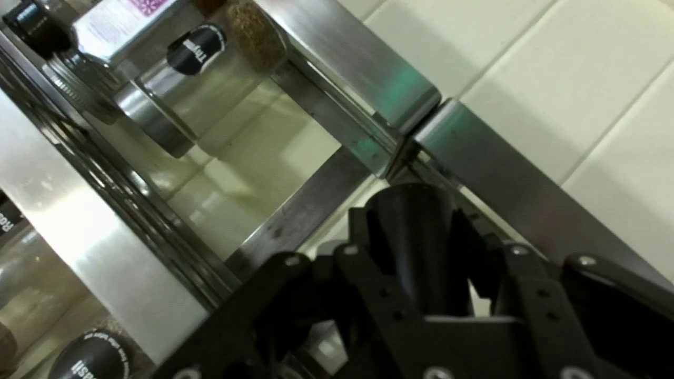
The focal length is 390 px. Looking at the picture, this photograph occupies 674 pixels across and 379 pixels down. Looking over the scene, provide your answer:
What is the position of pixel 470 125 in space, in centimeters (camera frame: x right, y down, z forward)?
(5.2, -2.6, 15.3)

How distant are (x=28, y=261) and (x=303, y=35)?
0.147m

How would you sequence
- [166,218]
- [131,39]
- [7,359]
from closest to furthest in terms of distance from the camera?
[7,359] → [131,39] → [166,218]

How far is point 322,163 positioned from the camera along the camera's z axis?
0.238m

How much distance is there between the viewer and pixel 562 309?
0.297ft

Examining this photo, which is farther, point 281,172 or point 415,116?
point 281,172

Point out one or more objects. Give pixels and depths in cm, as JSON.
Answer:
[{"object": "jar labelled thyme", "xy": [163, 99], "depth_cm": 19.0}, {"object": "smooth black cylinder", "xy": [416, 242], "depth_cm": 14.3}]

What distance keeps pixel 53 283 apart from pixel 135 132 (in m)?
0.109

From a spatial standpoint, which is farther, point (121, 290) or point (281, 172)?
point (281, 172)

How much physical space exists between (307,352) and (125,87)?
167 mm

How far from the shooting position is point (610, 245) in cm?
14.3

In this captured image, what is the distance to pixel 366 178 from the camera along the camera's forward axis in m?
0.235

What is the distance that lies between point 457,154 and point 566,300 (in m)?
0.070

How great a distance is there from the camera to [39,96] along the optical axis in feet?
0.753

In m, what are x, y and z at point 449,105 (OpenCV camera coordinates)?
(0.044, -0.034, 0.156)

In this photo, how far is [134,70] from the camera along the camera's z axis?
7.85 inches

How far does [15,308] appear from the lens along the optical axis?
0.160 metres

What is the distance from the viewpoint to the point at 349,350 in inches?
4.33
